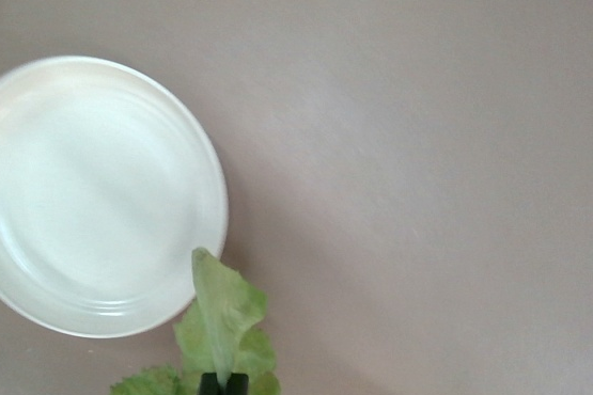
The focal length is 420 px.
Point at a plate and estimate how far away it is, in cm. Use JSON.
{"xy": [86, 183], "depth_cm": 30.6}
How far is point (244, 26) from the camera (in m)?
0.283
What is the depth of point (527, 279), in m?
0.312
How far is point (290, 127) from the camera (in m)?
0.296
